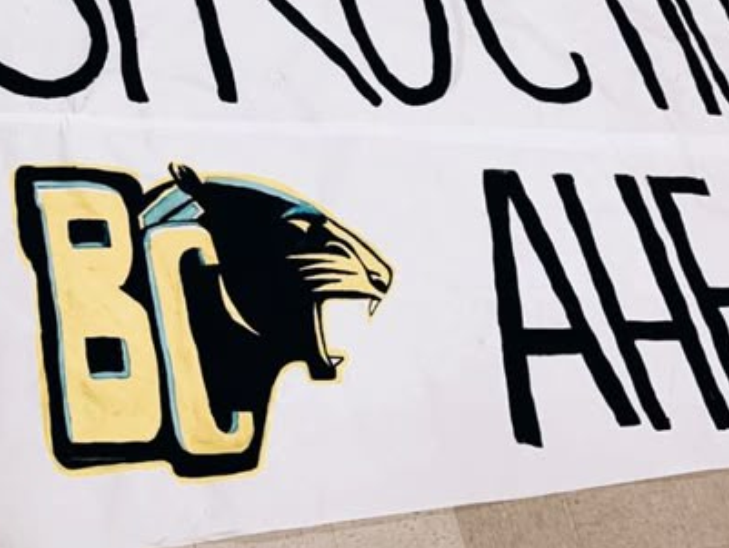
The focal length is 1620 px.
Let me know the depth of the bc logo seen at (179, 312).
around 9 feet
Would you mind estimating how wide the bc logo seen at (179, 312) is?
around 2 feet
